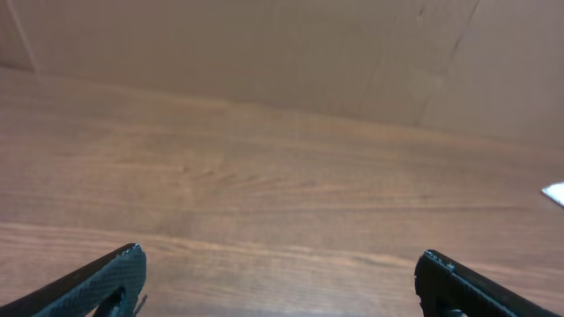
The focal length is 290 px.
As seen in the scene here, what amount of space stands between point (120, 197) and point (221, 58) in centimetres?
33.1

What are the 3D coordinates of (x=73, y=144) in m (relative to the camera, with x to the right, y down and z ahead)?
(-0.292, -0.020, 0.396)

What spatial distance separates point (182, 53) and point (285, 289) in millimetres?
463

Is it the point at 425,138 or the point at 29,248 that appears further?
the point at 425,138

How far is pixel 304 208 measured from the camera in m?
0.37

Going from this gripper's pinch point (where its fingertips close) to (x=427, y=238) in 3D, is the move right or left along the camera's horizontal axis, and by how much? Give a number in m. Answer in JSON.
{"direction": "right", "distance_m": 0.185}

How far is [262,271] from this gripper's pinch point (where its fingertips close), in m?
0.20

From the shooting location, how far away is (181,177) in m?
0.38

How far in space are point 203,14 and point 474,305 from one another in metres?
0.56

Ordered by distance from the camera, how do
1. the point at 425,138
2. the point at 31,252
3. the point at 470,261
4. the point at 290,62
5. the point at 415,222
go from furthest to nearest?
1. the point at 425,138
2. the point at 290,62
3. the point at 415,222
4. the point at 470,261
5. the point at 31,252

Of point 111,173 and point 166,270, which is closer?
point 166,270

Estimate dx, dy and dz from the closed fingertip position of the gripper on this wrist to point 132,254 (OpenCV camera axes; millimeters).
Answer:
(-45, -4, -8)

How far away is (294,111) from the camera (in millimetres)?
607

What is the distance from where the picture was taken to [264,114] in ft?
1.88

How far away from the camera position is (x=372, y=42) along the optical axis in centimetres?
54.0

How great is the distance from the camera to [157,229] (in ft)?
0.99

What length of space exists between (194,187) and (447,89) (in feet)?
1.81

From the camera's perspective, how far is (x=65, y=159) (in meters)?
0.37

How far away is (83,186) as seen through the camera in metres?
0.34

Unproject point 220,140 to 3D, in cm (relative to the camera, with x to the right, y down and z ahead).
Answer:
(-10.1, -3.1, 46.8)

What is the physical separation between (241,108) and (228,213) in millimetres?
291

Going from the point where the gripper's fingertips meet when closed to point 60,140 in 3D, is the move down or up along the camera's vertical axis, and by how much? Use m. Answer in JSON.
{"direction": "up", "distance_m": 0.060}

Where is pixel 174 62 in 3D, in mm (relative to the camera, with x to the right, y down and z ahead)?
(-208, -188, 550)

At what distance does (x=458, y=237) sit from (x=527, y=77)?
45.1 centimetres

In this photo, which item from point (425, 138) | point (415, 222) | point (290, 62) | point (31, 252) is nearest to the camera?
point (31, 252)

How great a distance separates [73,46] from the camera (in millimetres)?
529

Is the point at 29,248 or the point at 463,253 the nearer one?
the point at 29,248
